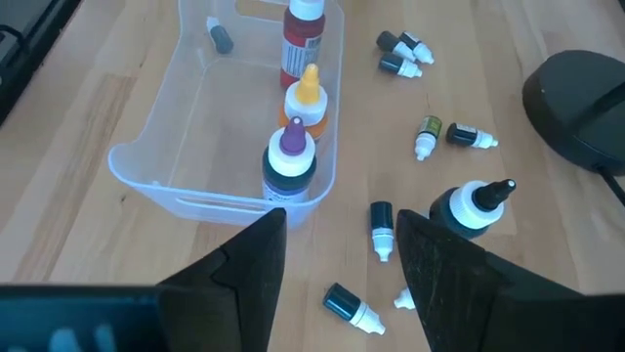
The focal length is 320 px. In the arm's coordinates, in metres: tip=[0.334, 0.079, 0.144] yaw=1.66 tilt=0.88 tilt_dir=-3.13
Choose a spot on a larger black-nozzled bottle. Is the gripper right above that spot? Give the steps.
Larger black-nozzled bottle: at (467, 209)
Where the gripper would land: (305, 298)
Offset right in the image ≈ 0.089 m
Offset up in the image ≈ 0.038 m
Image right, in the arm's axes = (cos(yaw), sin(yaw)) = (cos(1.66), sin(1.66)) = (-0.089, 0.996)
Image up, in the arm's axes = (-sin(yaw), cos(yaw)) = (-0.996, -0.089)
Move = offset right · image right + offset up · image up = 0.089 · (-0.089, 0.996) + 0.038 · (-0.996, -0.089) = (-0.046, 0.085) m
Goal = tip + move = (0.334, 0.079) + (-0.046, 0.085) = (0.288, 0.164) m
Distance to move = √((-0.046)² + 0.085²) = 0.097 m
Lined up (within 0.02 m)? 0.097 ≥ 0.02, so no
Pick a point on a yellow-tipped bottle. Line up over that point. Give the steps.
Yellow-tipped bottle: at (307, 96)
Where the gripper would land: (305, 298)
Offset right in the image ≈ -0.009 m
Offset up in the image ≈ 0.100 m
Image right, in the arm's axes = (cos(yaw), sin(yaw)) = (cos(1.66), sin(1.66)) = (-0.089, 0.996)
Image up, in the arm's axes = (-sin(yaw), cos(yaw)) = (-0.996, -0.089)
Move = offset right · image right + offset up · image up = -0.009 · (-0.089, 0.996) + 0.100 · (-0.996, -0.089) = (-0.099, -0.018) m
Goal = tip + move = (0.334, 0.079) + (-0.099, -0.018) = (0.235, 0.061) m
Distance to move = √((-0.099)² + (-0.018)²) = 0.101 m
Lined up to begin with (within 0.02 m)? 0.101 ≥ 0.02, so no
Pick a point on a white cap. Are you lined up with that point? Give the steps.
White cap: at (402, 302)
Where the gripper would land: (305, 298)
Offset right in the image ≈ 0.073 m
Offset up in the image ≈ -0.003 m
Image right, in the arm's axes = (cos(yaw), sin(yaw)) = (cos(1.66), sin(1.66)) = (-0.089, 0.996)
Image up, in the arm's axes = (-sin(yaw), cos(yaw)) = (-0.996, -0.089)
Move = offset right · image right + offset up · image up = 0.073 · (-0.089, 0.996) + (-0.003) · (-0.996, -0.089) = (-0.004, 0.073) m
Goal = tip + move = (0.334, 0.079) + (-0.004, 0.073) = (0.330, 0.152) m
Distance to move = √((-0.004)² + 0.073²) = 0.073 m
Lined up (within 0.02 m)? 0.073 ≥ 0.02, so no
